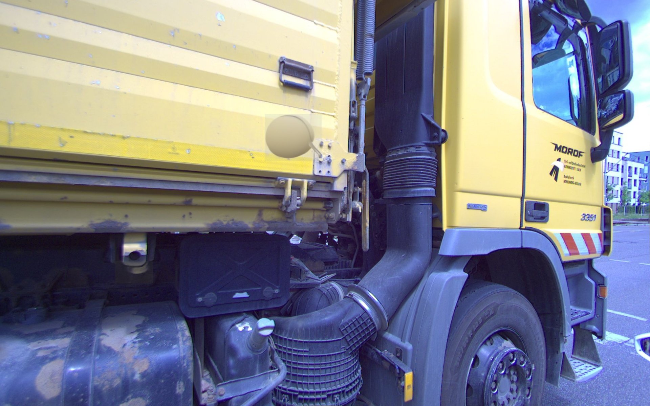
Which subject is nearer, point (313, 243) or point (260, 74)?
point (260, 74)

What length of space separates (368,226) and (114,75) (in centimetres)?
146

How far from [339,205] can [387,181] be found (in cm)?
102

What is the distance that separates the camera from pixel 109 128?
1128 mm

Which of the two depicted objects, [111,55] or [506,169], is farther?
[506,169]

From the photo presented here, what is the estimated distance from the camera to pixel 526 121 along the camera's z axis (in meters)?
1.85

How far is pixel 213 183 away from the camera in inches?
42.9

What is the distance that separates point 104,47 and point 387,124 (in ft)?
4.16

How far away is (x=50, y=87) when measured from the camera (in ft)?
3.33

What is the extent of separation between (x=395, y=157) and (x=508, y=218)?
67 centimetres

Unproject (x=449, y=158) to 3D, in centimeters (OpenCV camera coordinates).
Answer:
(62, -23, 169)

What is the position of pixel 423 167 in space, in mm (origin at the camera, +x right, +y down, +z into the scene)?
(457, -175, 1593)

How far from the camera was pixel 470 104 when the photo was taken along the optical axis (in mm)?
1601

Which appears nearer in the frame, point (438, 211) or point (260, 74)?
point (260, 74)

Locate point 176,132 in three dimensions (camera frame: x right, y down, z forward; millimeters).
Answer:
(-573, -266, 1264)

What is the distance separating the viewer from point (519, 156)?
1782 mm

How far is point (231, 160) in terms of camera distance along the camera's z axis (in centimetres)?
139

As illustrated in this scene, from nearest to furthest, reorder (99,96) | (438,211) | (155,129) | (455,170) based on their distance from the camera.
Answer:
(99,96), (155,129), (455,170), (438,211)

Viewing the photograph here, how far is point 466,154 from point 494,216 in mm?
333

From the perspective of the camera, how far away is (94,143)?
3.60ft

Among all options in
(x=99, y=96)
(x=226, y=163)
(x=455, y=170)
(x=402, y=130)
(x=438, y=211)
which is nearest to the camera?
(x=99, y=96)

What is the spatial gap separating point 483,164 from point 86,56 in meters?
1.73

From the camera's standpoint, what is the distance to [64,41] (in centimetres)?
104
